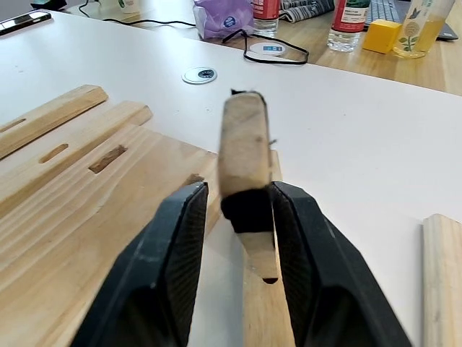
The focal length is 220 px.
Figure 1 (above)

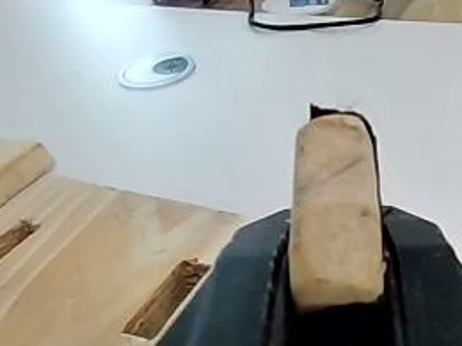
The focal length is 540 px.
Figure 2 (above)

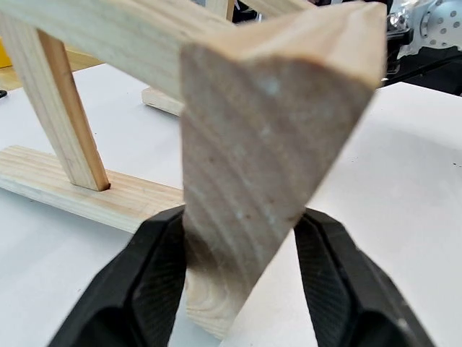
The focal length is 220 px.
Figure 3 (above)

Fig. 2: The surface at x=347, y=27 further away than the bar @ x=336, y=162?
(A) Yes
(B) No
A
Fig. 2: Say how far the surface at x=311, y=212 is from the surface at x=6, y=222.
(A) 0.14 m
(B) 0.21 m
B
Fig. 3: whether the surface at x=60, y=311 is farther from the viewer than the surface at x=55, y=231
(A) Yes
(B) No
B
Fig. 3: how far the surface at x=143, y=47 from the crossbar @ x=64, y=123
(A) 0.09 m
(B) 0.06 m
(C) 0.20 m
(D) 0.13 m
A
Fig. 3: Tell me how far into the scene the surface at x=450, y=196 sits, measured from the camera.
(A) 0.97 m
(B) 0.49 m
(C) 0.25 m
C
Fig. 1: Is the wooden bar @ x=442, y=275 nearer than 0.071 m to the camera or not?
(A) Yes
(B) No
B
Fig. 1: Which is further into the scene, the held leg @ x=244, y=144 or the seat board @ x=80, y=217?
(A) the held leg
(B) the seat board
B
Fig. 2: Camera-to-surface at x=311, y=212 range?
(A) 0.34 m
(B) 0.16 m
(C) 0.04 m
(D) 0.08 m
D
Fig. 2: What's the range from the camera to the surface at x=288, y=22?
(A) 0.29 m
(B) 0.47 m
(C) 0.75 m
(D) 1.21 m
B
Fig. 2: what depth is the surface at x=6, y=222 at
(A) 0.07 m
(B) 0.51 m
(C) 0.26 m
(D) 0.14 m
C
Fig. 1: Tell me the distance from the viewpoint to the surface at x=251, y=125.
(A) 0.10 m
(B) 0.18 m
A
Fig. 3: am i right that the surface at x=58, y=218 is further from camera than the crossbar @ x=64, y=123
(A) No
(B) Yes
B
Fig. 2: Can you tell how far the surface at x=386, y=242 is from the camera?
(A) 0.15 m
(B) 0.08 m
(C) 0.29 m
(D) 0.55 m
B
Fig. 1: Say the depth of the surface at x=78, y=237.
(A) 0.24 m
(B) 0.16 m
B
